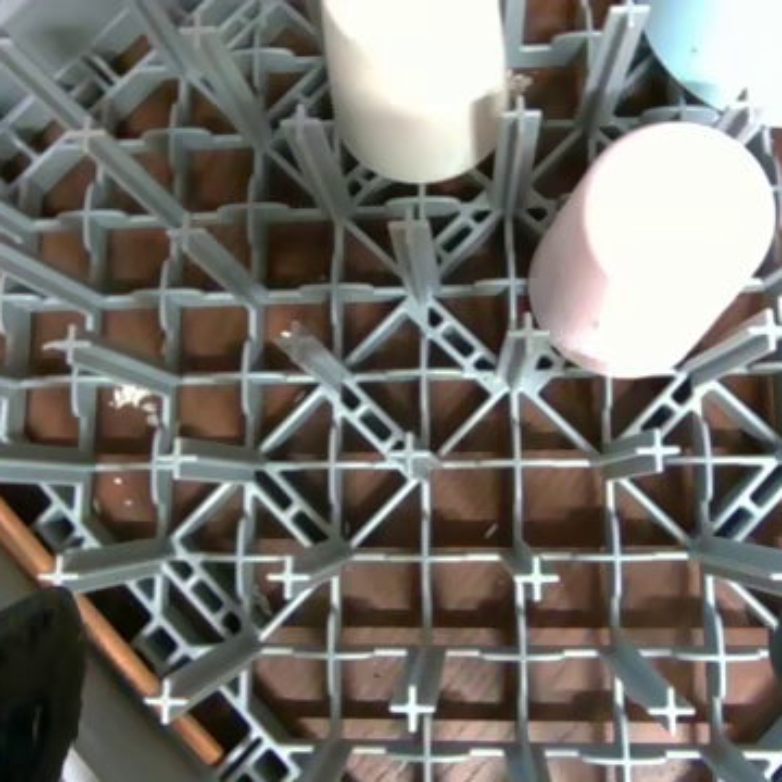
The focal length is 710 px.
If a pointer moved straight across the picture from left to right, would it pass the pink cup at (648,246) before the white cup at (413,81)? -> no
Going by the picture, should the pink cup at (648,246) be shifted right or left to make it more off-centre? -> right
